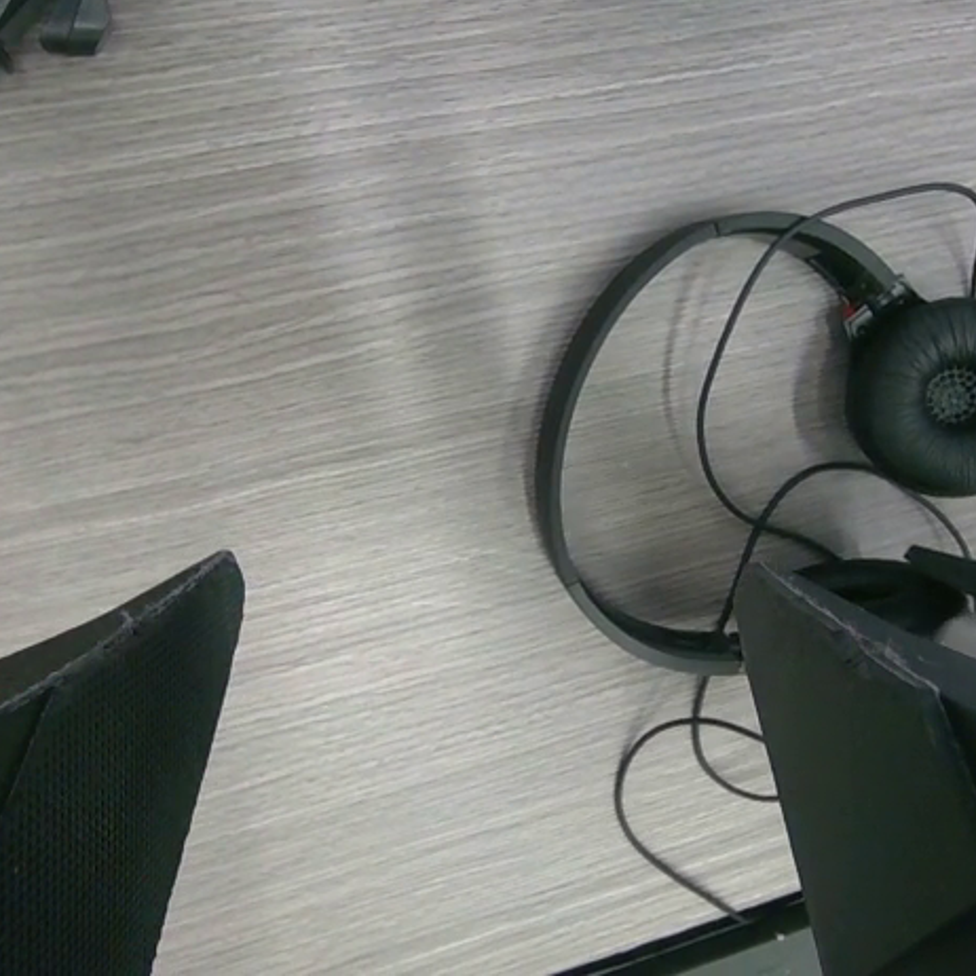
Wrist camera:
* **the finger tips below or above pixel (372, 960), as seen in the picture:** above
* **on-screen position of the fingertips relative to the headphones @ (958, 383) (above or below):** below
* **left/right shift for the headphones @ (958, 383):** 0.158 m right
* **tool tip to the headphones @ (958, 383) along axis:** 0.125 m
